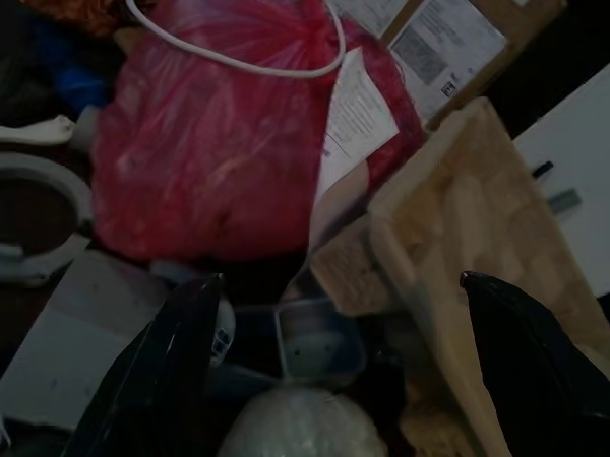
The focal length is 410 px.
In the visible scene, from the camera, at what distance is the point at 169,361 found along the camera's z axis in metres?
0.074

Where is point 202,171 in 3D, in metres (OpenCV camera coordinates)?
(-0.055, -0.031, 0.224)

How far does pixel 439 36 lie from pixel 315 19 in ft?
0.728

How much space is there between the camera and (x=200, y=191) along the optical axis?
226 mm

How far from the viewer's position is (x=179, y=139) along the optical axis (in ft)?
0.733

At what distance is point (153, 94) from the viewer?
231mm

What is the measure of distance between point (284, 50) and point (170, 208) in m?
0.110

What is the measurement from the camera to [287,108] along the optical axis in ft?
0.762

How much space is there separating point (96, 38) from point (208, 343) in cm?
29.6

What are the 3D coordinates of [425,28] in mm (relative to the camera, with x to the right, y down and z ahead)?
(122, -203, 418)

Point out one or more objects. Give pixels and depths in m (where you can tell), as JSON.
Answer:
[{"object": "small clear plastic tub", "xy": [314, 342]}, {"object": "red bag", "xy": [219, 158], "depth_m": 0.225}]

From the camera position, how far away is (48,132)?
288 mm

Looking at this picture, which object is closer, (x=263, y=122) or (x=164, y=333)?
(x=164, y=333)

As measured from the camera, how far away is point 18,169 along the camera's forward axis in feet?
0.881

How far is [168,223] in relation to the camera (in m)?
0.231

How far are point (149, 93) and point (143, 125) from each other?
0.018m

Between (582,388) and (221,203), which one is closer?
(582,388)
